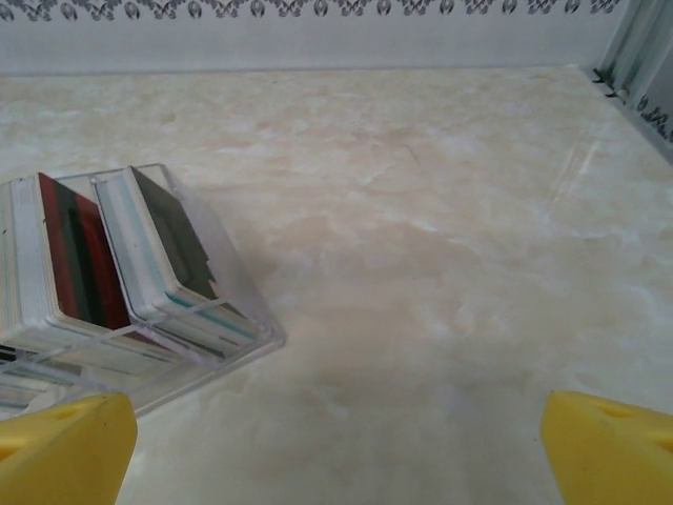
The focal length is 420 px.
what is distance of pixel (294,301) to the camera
about 0.21 meters
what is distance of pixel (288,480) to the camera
about 0.16 meters
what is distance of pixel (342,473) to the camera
about 0.16 meters
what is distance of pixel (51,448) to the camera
about 0.07 meters
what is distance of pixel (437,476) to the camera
about 0.16 meters
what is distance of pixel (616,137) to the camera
about 0.31 meters
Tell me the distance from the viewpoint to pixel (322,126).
about 0.32 meters
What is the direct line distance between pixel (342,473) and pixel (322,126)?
about 0.25 meters
